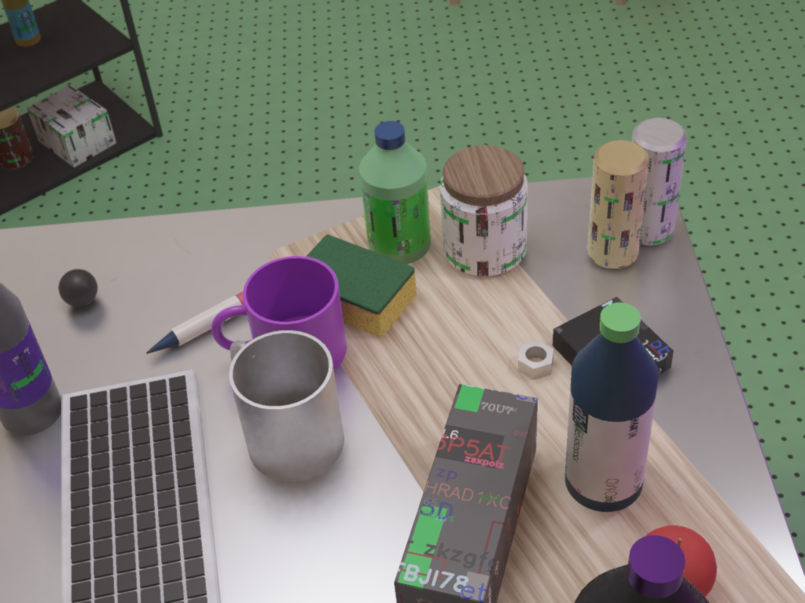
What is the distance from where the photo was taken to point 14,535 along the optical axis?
1048mm

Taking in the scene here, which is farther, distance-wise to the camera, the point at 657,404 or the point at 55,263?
the point at 55,263

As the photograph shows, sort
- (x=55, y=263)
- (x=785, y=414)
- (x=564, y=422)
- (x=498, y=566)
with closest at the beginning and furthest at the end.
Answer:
1. (x=498, y=566)
2. (x=564, y=422)
3. (x=55, y=263)
4. (x=785, y=414)

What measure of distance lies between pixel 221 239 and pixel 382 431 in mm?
330

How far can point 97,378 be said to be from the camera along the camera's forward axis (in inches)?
46.11

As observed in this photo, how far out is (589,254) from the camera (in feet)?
4.062

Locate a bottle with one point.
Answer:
(395,196)

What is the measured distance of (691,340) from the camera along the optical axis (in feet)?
3.799

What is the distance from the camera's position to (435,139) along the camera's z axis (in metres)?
2.403

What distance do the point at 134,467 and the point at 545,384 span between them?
0.390m

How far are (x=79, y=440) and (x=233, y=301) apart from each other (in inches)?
8.34

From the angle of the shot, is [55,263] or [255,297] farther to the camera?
[55,263]

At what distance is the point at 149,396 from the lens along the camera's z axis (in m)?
1.133

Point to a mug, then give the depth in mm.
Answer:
(291, 301), 1190 mm

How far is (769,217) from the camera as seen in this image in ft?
7.156

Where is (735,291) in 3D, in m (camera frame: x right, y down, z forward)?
(0.579, -0.017, 2.057)

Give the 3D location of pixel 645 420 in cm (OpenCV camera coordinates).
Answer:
(19.5, 9.6, 94.8)

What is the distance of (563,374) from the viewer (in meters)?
1.138

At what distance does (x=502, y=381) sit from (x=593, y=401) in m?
0.216
